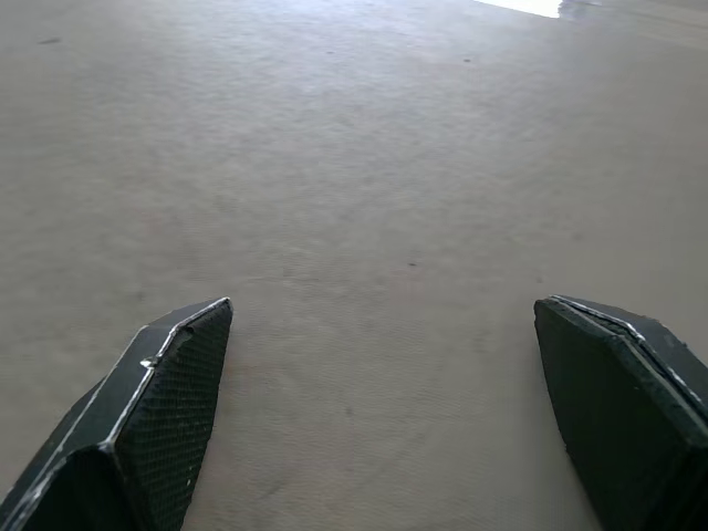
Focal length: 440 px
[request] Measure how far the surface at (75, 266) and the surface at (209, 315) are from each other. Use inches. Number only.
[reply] 1.9
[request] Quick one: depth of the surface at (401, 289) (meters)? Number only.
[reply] 0.112
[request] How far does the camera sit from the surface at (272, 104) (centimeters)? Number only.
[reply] 16.4
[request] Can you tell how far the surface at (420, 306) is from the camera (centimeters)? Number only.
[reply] 10.9
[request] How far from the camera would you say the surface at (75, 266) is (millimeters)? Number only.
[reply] 110
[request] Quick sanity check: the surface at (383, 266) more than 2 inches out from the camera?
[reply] yes
